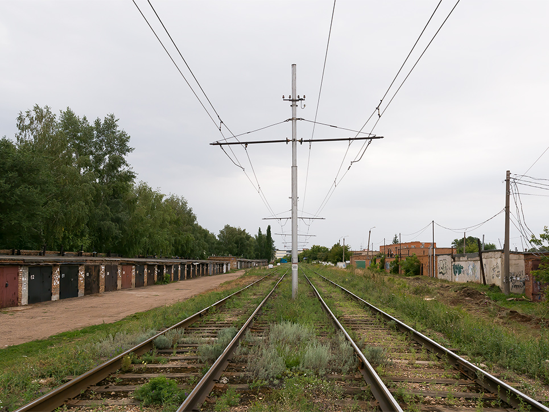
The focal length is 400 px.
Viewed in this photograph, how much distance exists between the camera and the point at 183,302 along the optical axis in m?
21.2

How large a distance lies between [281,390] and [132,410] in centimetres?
214

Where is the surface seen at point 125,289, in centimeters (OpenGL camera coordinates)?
(-1217, -687, -3326)

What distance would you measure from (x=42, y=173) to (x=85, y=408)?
3396 centimetres

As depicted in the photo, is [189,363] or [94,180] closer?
[189,363]

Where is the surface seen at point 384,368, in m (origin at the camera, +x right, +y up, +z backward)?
(2.07, -3.06, -7.53)

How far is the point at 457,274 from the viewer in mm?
37006

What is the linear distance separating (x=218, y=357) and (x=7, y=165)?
105 ft

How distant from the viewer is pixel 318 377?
23.0 ft

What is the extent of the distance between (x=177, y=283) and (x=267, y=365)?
1572 inches

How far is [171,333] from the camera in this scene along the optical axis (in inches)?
392

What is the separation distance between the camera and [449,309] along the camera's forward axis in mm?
14630

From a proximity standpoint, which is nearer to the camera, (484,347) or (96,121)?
(484,347)

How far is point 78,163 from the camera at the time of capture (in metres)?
44.7

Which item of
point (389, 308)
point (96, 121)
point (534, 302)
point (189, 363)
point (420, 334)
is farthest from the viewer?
point (96, 121)

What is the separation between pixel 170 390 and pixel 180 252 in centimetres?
7247

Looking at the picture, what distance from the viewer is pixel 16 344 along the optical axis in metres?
11.8

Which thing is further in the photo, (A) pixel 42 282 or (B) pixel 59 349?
(A) pixel 42 282

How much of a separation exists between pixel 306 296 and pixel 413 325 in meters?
8.93

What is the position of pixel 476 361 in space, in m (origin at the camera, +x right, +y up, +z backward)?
(4.15, -3.20, -8.14)

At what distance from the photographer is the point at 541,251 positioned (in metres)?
23.7

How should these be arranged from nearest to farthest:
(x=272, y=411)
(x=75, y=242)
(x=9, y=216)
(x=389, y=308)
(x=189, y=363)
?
(x=272, y=411) < (x=189, y=363) < (x=389, y=308) < (x=9, y=216) < (x=75, y=242)

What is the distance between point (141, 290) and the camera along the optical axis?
3319cm
